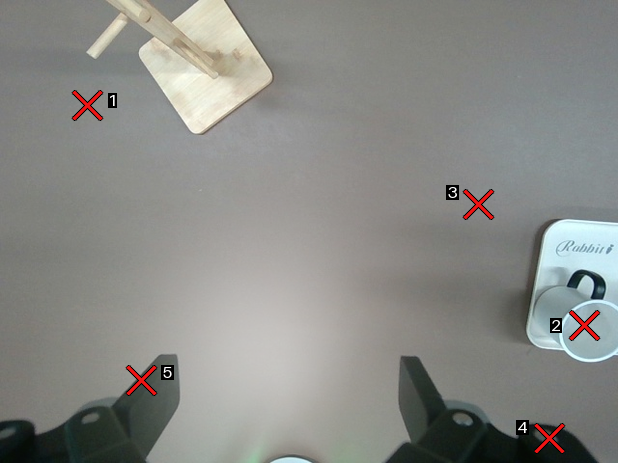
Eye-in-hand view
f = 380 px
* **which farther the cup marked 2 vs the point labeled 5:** cup marked 2
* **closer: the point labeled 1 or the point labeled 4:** point labeled 4
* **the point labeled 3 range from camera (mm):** 605
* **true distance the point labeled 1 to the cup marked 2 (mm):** 900
